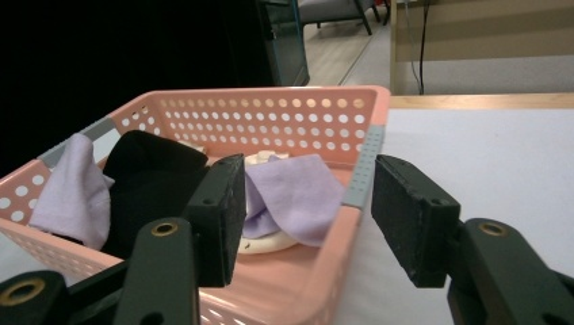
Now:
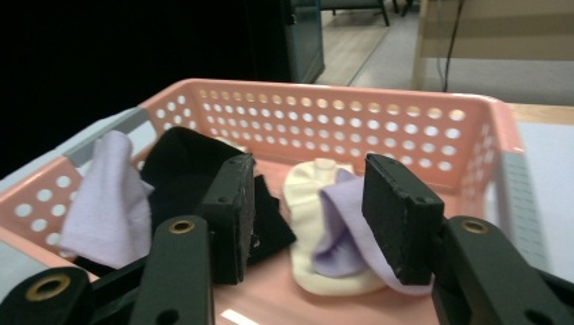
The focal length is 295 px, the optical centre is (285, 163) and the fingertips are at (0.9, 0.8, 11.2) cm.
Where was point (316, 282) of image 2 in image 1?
[243, 244]
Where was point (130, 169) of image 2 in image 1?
[92, 166]
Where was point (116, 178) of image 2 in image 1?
[76, 170]
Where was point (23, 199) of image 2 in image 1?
[3, 194]
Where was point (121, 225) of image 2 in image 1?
[79, 205]
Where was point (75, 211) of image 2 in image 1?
[44, 198]
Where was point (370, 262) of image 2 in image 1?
[276, 221]
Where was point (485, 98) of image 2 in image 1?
[374, 88]
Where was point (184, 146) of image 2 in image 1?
[142, 147]
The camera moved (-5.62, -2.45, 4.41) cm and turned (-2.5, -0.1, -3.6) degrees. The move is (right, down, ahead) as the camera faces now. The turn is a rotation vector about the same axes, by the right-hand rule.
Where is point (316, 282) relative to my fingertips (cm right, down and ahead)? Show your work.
Match in image 1: (243, 244)
Lens distortion: small
Corrected for the turn = (243, 244) rotated by (2.5, 0.1, 3.6) degrees = (239, 228)
Parallax in x = 239 − 316 = -77 px
Pixels from centre = 239 − 285 = -46 px
Depth = (focal length × move right − pixels from centre × move ahead) ÷ parallax = (295 × (-5.62) − (-46) × 4.41) ÷ (-77) = (-1657.9 − (-202.86)) ÷ (-77) = -1455.04 ÷ (-77) = 18.9 cm
Right of the camera = (x − centre x) × depth ÷ focal length = (316 − 285) × 18.9 ÷ 295 = 2.0 cm
Down from the camera = (y − centre y) × depth ÷ focal length = (282 − 163) × 18.9 ÷ 295 = 7.6 cm
Offset = (right, down, depth) − fingertips = (2.0, 7.6, 18.9) − (0.9, 0.8, 11.2) = (1.1, 6.8, 7.7) cm
Between the fingers? no
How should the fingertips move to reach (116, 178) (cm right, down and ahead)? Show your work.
Match in image 1: (76, 170)
Lens distortion: small
Corrected for the turn = (76, 170) rotated by (2.5, 0.1, 3.6) degrees = (77, 144)
Parallax in x = 77 − 116 = -39 px
Pixels from centre = 77 − 285 = -208 px
Depth = (focal length × move right − pixels from centre × move ahead) ÷ parallax = (295 × (-5.62) − (-208) × 4.41) ÷ (-39) = (-1657.9 − (-917.28)) ÷ (-39) = -740.62 ÷ (-39) = 19.0 cm
Right of the camera = (x − centre x) × depth ÷ focal length = (116 − 285) × 19.0 ÷ 295 = -10.9 cm
Down from the camera = (y − centre y) × depth ÷ focal length = (178 − 163) × 19.0 ÷ 295 = 1.0 cm
Offset = (right, down, depth) − fingertips = (-10.9, 1.0, 19.0) − (0.9, 0.8, 11.2) = (-11.8, 0.2, 7.8) cm
Between the fingers? no
